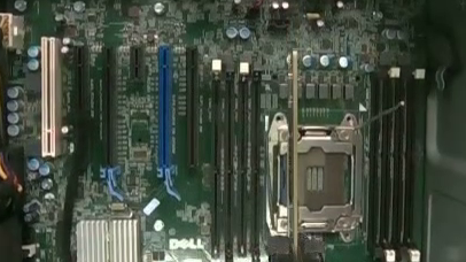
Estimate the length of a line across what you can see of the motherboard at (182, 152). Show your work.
Actual size ≈ 27.7 cm
Opposite edges: (27, 168), (390, 132)
Size in pixels = √((390 − 27)² + (168 − 132)²) = 365 px
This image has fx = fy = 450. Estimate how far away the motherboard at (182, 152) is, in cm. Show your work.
Distance = focal length × actual size ÷ size in pixels = 450 × 27.7 ÷ 365 = 34.2 cm
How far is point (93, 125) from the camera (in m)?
0.340
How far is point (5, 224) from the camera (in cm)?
29.4
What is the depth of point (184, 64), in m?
0.346
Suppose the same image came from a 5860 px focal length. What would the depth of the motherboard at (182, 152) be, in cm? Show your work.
Distance = focal length × actual size ÷ size in pixels = 5860 × 27.7 ÷ 365 = 444.7 cm
